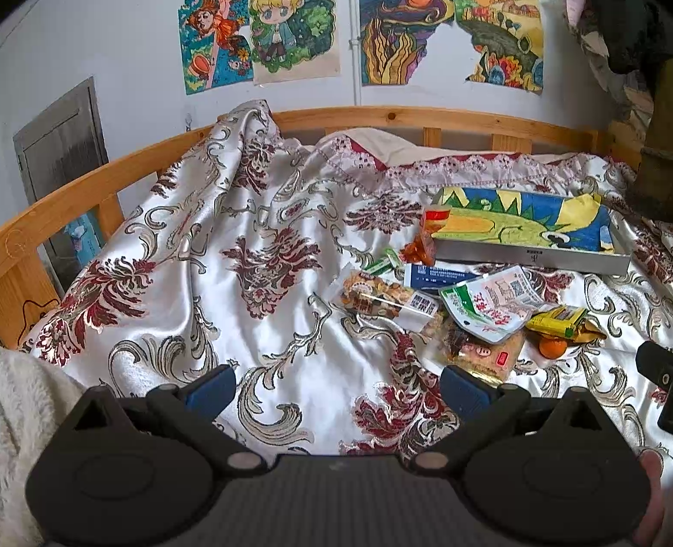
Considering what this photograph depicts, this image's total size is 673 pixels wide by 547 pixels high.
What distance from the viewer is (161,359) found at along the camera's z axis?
0.773 feet

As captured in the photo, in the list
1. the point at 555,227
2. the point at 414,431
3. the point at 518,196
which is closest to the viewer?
the point at 414,431

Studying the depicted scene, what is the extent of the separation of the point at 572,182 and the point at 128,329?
0.872 metres

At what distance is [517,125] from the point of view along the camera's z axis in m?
0.706

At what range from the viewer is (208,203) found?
0.421m

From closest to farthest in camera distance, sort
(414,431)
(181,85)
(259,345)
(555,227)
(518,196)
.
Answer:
1. (414,431)
2. (259,345)
3. (555,227)
4. (518,196)
5. (181,85)

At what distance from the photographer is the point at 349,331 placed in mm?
331

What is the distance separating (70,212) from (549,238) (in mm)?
801

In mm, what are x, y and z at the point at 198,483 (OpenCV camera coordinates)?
(-26, 39, 47)

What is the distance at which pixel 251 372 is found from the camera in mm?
299

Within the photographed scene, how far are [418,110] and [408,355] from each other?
2.288 ft

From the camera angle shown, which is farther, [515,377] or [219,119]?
[219,119]

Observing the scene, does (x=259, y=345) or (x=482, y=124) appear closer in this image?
(x=259, y=345)

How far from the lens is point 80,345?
0.215 meters

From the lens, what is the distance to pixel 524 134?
712mm

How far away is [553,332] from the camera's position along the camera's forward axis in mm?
285

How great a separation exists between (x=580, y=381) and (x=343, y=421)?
0.784 feet

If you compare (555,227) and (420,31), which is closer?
(555,227)

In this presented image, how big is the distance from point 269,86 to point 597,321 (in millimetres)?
974

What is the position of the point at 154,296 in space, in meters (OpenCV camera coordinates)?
(-0.195, 0.022, 0.303)

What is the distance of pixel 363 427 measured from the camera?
0.250m

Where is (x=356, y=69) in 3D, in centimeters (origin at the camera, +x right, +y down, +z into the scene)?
(5.4, -57.7, 77.1)

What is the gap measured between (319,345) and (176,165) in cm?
47.4
